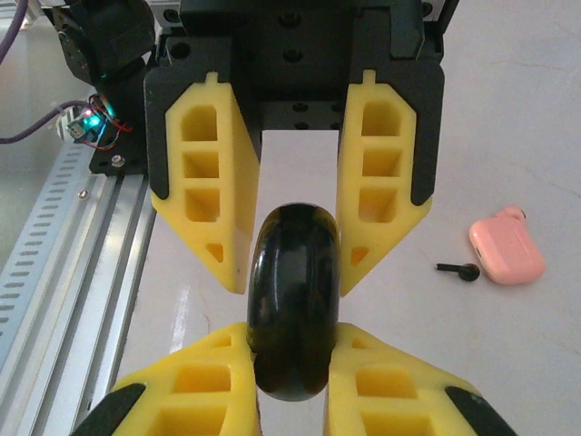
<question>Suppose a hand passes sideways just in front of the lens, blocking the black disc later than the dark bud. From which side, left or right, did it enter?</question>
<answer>right</answer>
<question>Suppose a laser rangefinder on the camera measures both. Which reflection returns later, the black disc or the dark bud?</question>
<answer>the dark bud</answer>
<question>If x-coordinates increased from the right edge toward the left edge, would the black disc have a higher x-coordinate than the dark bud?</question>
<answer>yes</answer>
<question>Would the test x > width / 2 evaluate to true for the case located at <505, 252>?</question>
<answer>yes</answer>
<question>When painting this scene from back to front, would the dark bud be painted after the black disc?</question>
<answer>no</answer>
